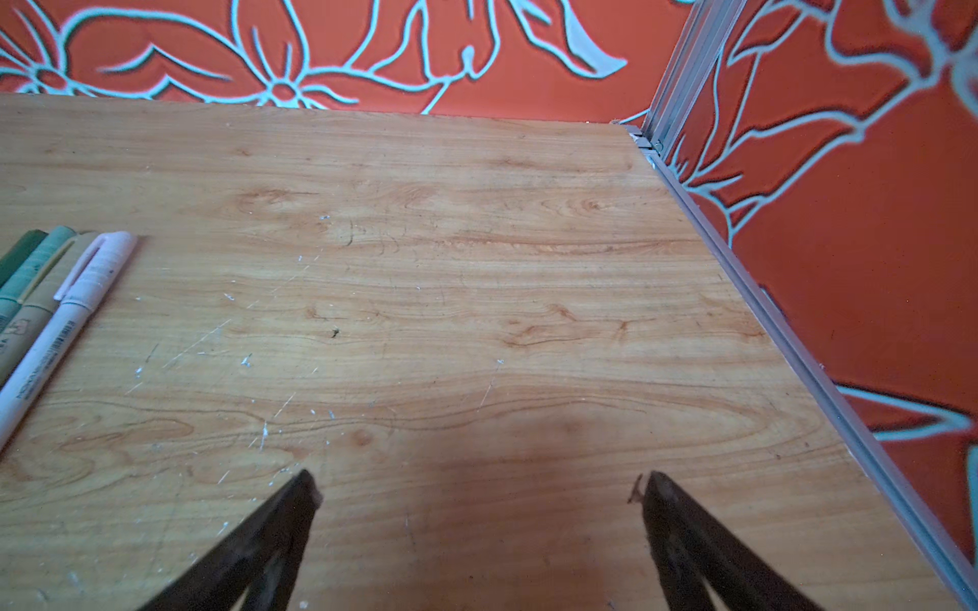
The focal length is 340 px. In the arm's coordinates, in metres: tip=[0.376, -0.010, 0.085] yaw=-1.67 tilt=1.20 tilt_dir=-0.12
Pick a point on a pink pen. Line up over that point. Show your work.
Pink pen: at (89, 278)
Going straight down, the gripper lands at: (464, 540)
Error right in the image ≈ -0.223 m
Error up in the image ≈ 0.117 m
Image right, in the arm's axes = (cos(yaw), sin(yaw)) = (cos(-1.67), sin(-1.67)) = (-0.099, -0.995)
Image up, in the arm's axes = (-sin(yaw), cos(yaw)) = (0.995, -0.099)
Move = error right × image right + error up × image up = -0.223 × (-0.099, -0.995) + 0.117 × (0.995, -0.099) = (0.138, 0.210) m
Goal = tip + move = (0.376, -0.010) + (0.138, 0.210) = (0.514, 0.200) m
Distance to move = √(0.138² + 0.210²) = 0.251 m
Lined up already (within 0.02 m)? 0.251 ≥ 0.02, so no
